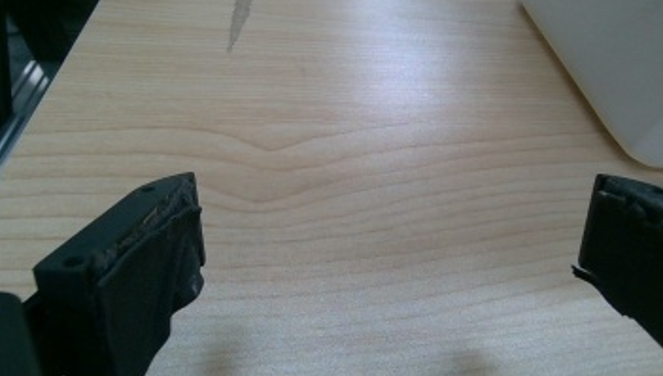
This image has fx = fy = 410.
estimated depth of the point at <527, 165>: 17.0 centimeters
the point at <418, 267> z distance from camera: 13.4 centimeters
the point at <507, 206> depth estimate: 15.4 centimeters
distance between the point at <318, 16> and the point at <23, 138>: 15.5 centimeters
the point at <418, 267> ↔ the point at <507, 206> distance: 4.8 centimeters
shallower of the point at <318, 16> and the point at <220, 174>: the point at <220, 174>
